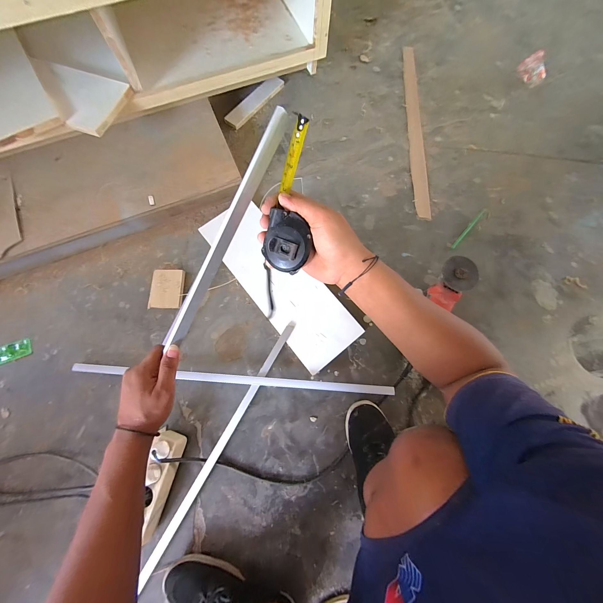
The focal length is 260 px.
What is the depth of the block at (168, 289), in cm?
67.1
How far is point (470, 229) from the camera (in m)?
0.752
